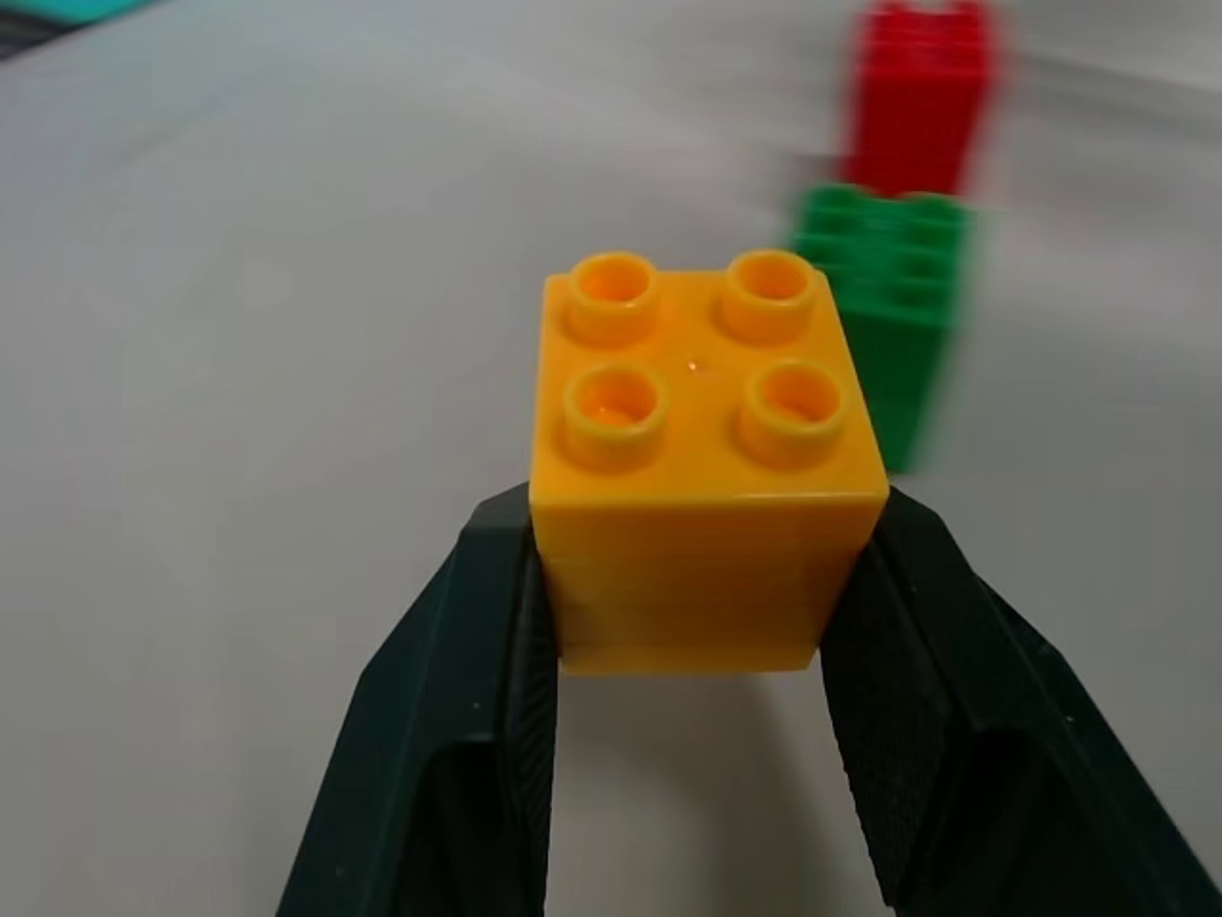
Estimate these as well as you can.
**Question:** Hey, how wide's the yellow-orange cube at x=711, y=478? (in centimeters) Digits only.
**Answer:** 3.3

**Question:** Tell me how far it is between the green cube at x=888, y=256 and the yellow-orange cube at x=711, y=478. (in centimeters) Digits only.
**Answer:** 7.4

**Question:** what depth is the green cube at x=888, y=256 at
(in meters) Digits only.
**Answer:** 0.124

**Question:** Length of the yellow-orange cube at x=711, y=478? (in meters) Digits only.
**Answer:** 0.046

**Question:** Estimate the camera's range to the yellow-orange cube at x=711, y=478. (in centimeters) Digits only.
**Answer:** 7.0

